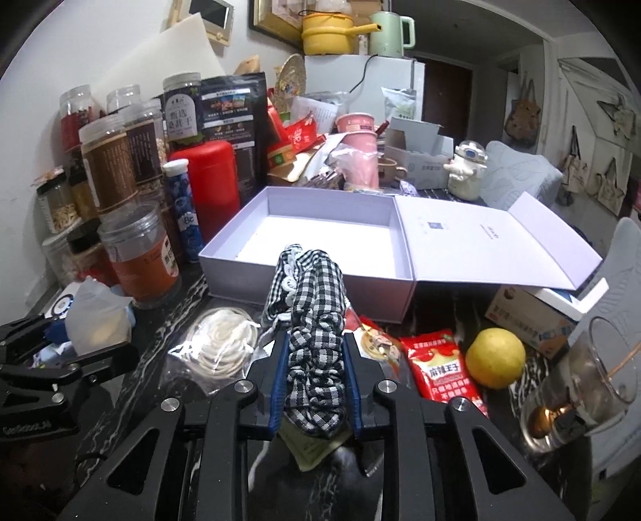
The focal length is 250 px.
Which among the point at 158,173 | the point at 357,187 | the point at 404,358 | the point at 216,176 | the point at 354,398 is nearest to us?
the point at 354,398

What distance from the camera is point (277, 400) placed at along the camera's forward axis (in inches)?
3.01

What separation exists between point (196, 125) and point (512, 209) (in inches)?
20.94

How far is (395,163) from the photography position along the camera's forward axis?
0.533 metres

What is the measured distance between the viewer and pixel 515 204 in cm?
32.2

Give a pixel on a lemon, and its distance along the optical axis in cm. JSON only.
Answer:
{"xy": [497, 359], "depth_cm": 15.5}

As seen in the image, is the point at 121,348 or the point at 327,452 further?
the point at 327,452

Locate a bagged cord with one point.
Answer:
(224,345)

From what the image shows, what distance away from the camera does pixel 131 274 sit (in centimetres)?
21.9

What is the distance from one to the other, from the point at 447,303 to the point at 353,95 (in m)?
0.954

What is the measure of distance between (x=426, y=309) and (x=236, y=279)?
214 mm

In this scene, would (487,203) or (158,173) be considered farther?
(487,203)

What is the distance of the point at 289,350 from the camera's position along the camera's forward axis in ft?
0.352

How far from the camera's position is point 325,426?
87mm

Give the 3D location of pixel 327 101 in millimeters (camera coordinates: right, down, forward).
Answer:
(33, -453, 535)

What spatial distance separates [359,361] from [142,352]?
23.5 cm

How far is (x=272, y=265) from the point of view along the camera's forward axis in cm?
23.0

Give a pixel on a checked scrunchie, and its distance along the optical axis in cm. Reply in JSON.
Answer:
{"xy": [317, 321], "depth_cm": 11.6}

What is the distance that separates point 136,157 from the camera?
0.695 feet

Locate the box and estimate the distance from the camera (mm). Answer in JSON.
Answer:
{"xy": [354, 244], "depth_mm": 364}

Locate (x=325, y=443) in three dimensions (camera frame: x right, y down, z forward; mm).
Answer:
(7, 120, 145)
